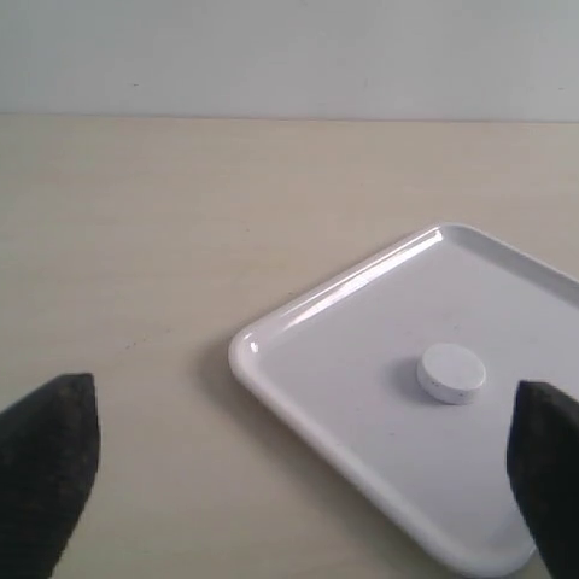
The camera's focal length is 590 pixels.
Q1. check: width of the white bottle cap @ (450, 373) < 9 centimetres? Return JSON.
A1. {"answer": true}

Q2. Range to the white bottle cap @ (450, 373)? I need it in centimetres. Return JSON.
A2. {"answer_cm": 35.7}

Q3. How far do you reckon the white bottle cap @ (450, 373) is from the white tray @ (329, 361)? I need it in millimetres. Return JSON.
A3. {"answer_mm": 74}

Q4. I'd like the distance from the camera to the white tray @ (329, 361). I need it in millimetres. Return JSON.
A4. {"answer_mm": 375}

